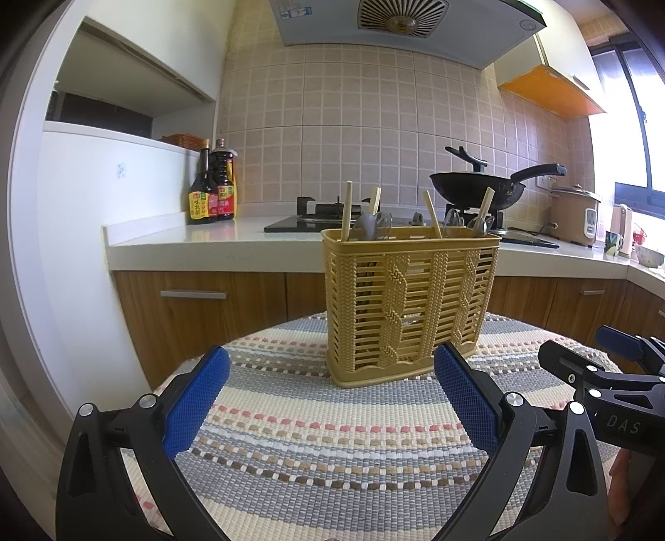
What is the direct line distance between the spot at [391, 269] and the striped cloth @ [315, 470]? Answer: 17.4 cm
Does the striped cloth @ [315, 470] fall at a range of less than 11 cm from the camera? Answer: no
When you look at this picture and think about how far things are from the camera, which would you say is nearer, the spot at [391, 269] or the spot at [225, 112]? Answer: the spot at [391, 269]
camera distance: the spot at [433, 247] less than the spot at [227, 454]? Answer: no
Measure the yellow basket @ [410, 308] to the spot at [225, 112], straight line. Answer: 106.0 cm
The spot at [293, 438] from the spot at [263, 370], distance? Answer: 10.3 cm
